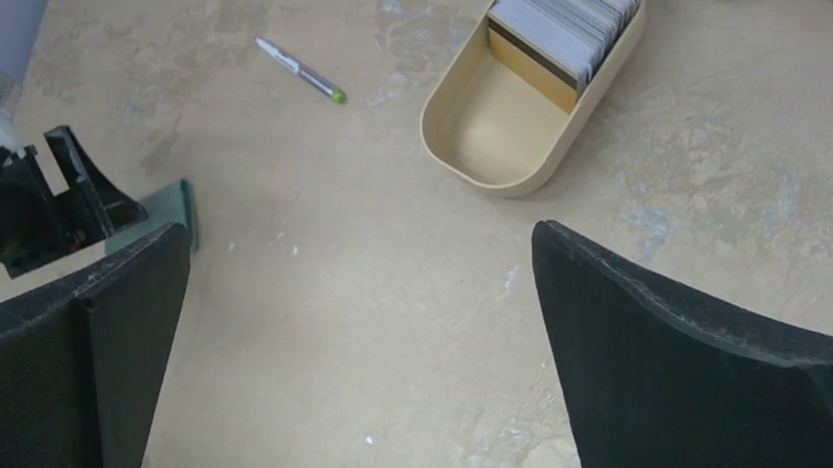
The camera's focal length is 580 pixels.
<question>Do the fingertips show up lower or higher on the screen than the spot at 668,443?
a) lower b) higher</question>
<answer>b</answer>
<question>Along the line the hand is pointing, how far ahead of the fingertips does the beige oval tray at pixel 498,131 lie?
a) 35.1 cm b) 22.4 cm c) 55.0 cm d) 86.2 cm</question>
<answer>b</answer>
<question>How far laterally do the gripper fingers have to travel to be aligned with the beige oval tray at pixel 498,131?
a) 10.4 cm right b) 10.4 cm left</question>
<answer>a</answer>
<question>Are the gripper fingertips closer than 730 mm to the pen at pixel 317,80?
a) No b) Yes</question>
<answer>b</answer>
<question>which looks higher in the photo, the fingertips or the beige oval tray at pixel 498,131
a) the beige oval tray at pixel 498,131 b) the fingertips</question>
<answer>a</answer>
